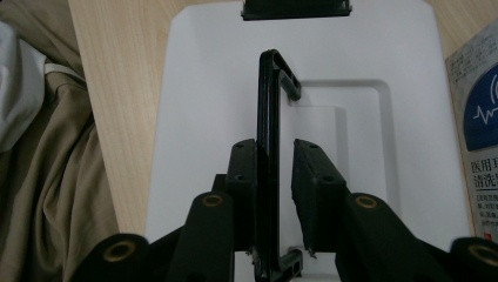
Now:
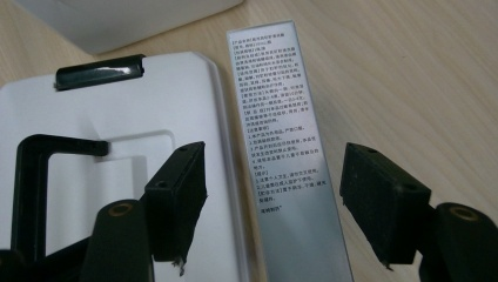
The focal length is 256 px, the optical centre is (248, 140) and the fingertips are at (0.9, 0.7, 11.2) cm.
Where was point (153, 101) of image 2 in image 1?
[362, 45]
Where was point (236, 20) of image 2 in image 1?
out of view
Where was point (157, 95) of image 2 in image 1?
[368, 39]
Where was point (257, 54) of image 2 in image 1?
out of view
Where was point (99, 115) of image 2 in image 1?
[296, 53]
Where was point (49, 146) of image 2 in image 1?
[277, 69]
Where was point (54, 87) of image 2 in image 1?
[241, 15]
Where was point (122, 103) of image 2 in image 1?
[324, 43]
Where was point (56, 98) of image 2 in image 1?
[244, 28]
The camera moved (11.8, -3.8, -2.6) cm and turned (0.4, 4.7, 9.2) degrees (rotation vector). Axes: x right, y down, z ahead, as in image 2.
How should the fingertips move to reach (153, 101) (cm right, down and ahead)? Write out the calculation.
In image 1: (362, 45)
Lens distortion: small
With the camera's turn undone = (362, 45) rotated by (-0.4, -4.7, -9.2) degrees = (322, 35)
Disparity in x = 322 - 153 = 169 px
Pixels from centre = 322 - 248 = 74 px
Depth = (focal length * move right - pixels from centre * move ahead) / disparity = (256 * 11.8 - 74 * (-2.6)) / 169 = (3020.8 - (-192.4)) / 169 = 3213.2 / 169 = 19.0 cm
Right of the camera = (x - centre x) * depth / focal length = (153 - 248) * 19.0 / 256 = -7.1 cm
Down from the camera = (y - centre y) * depth / focal length = (101 - 140) * 19.0 / 256 = -2.9 cm
Offset = (right, down, depth) - fingertips = (-7.1, -2.9, 19.0) - (0.9, 0.7, 11.2) = (-8.0, -3.6, 7.8) cm
Between the fingers? no
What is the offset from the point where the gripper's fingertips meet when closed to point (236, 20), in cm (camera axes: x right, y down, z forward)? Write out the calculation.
In image 1: out of view, so can't triangulate
Depth by eye: about 23.1 cm
Right of the camera = (x - centre x) * depth / focal length = (236 - 248) * 23.1 / 256 = -1.1 cm
Down from the camera = (y - centre y) * depth / focal length = (20 - 140) * 23.1 / 256 = -10.8 cm
Offset = (right, down, depth) - fingertips = (-1.1, -10.8, 23.1) - (0.9, 0.7, 11.2) = (-2.0, -11.5, 11.9) cm
Between the fingers? no
